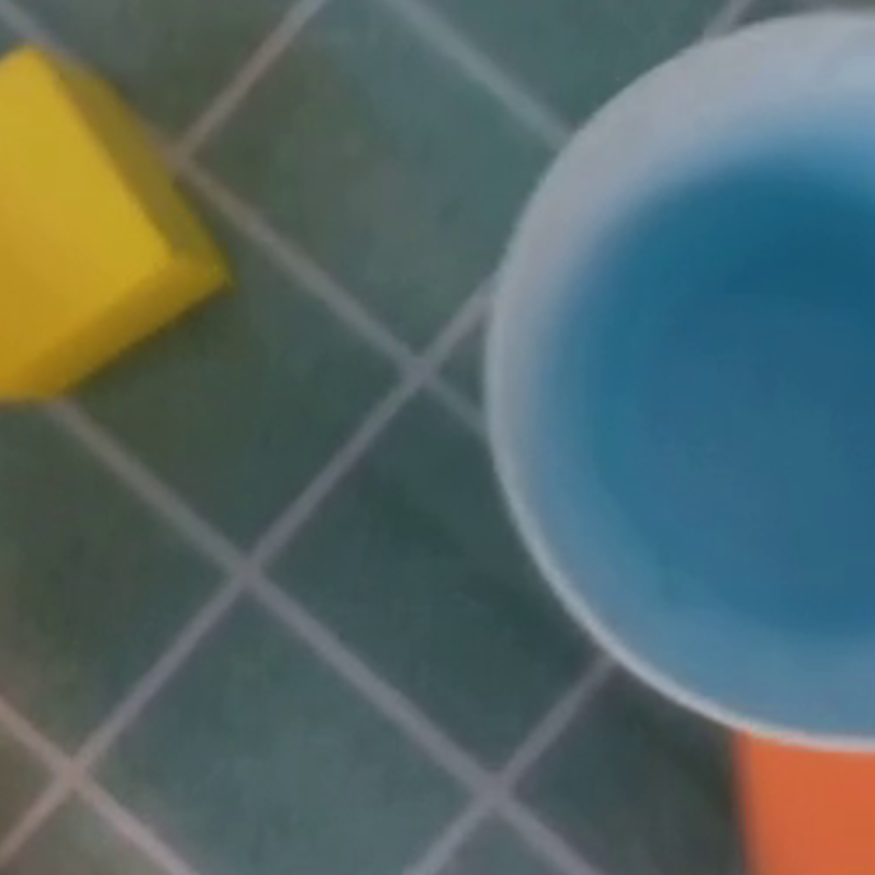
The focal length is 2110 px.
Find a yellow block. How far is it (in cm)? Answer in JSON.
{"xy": [29, 232], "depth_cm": 27.3}
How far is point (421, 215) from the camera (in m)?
0.305
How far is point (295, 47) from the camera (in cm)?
30.8
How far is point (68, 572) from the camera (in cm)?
30.5
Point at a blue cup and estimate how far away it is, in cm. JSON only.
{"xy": [862, 383], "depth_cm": 29.8}
